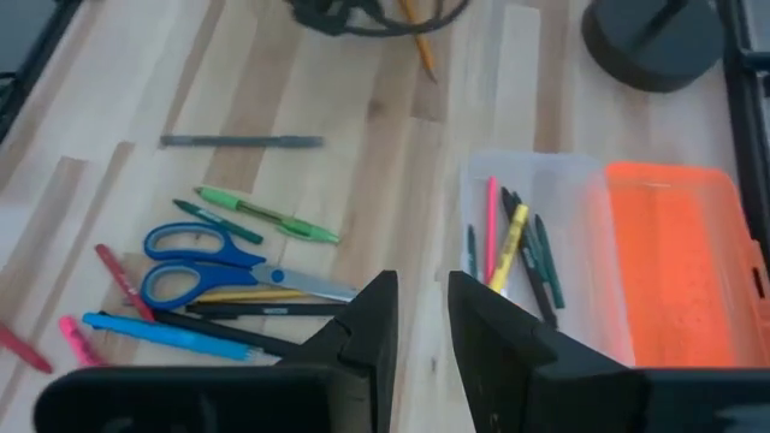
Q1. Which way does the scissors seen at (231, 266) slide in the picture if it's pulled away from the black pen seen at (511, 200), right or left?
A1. left

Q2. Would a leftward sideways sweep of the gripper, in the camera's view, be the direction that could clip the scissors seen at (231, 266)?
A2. yes

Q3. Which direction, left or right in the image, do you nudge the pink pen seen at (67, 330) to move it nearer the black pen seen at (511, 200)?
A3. right

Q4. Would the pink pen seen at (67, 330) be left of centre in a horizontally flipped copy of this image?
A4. no

